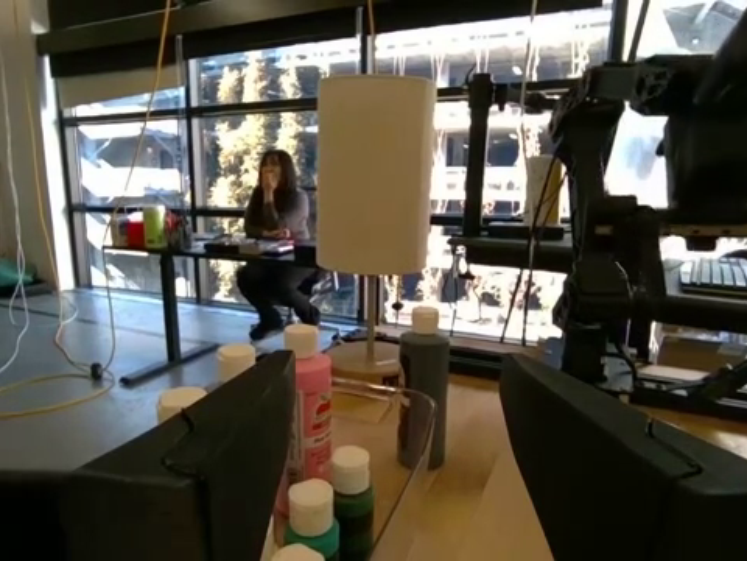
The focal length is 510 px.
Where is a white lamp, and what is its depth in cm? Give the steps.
Position in the image: (374, 108)
Endpoints: (373, 374), (376, 75)
Apparent size = sqrt((376 - 373)^2 + (374 - 75)^2) = 299 px
Actual size: about 38.5 cm
Depth = focal length * actual size / apparent size = 510 * 38.5 / 299 = 65.7 cm
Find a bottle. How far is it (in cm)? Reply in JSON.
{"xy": [424, 343], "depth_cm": 48.4}
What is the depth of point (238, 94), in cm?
373.9
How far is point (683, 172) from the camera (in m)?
0.404
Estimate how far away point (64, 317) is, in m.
4.018
